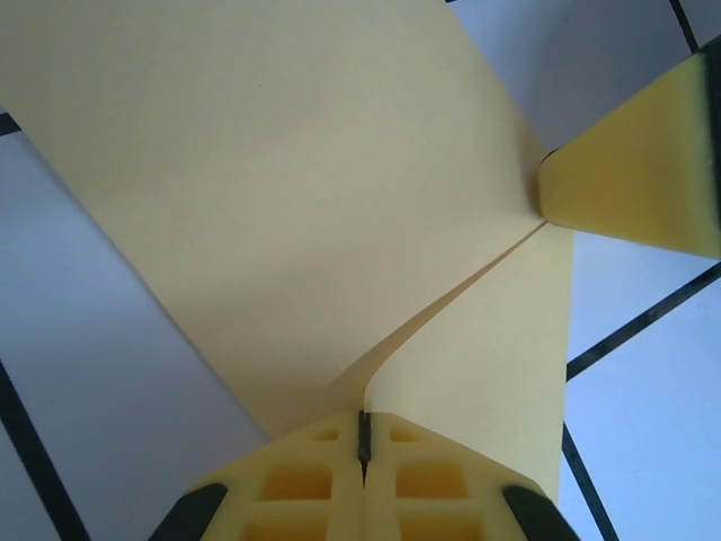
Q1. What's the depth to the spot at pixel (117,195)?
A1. 8.8cm.

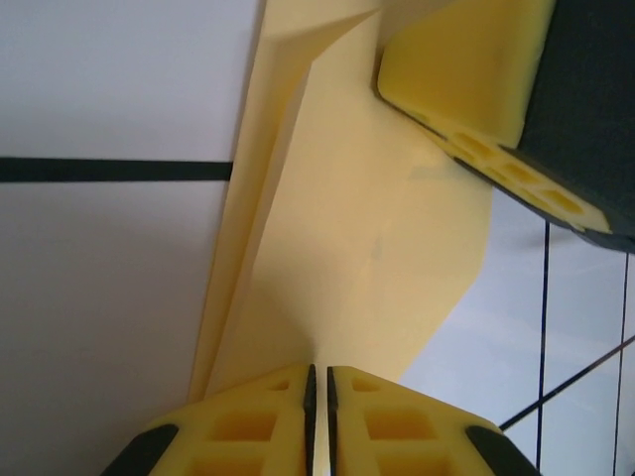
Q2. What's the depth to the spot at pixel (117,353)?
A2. 7.2cm.

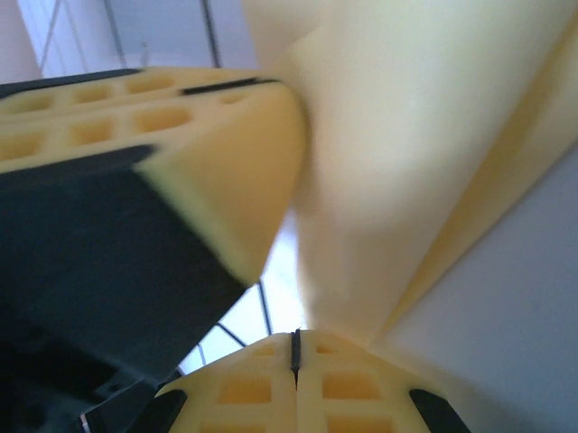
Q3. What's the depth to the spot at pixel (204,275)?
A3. 6.5cm.

